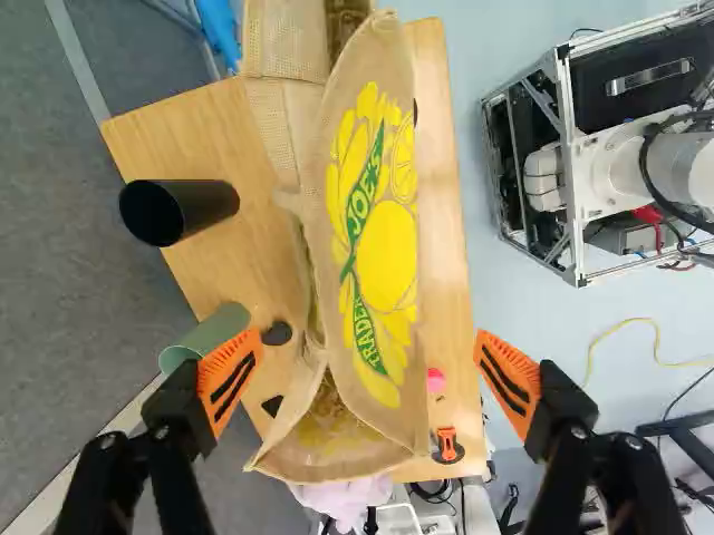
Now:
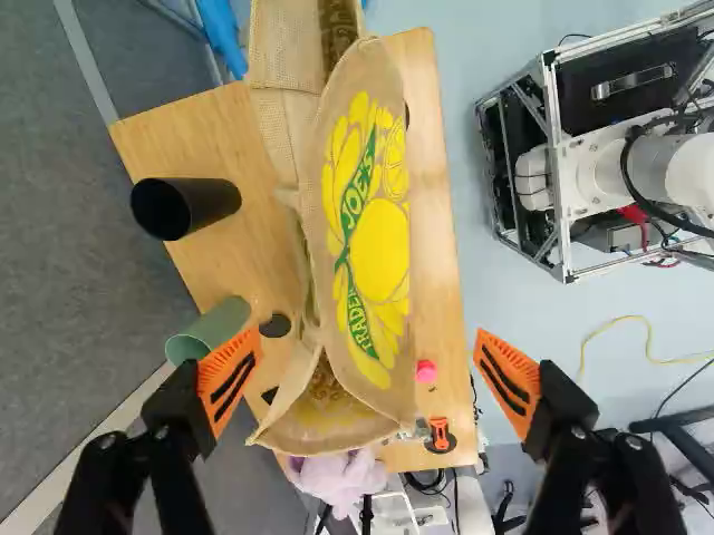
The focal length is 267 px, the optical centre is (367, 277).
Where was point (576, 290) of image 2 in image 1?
[586, 293]
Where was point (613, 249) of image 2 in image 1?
[626, 251]
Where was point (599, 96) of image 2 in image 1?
[614, 92]
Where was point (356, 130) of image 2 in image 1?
[363, 126]
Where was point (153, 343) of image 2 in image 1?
[147, 355]
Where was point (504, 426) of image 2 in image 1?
[507, 429]
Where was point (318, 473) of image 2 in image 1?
[322, 491]
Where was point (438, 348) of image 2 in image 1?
[447, 356]
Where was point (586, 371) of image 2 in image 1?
[593, 375]
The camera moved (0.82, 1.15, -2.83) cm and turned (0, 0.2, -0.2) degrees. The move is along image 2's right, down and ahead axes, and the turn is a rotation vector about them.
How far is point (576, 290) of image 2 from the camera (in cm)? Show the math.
In image 1: (586, 293)
Lens distortion: small
Without the rotation = (586, 293) rotated by (0, -0.2, 0.2) degrees = (584, 294)
Parallax in x = 584 − 576 = 8 px, too small to triangulate
Depth by eye ≈ 128.8 cm
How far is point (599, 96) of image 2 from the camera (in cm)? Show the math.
In image 1: (614, 92)
Lens distortion: too large to triangulate
Depth by eye ≈ 58.0 cm
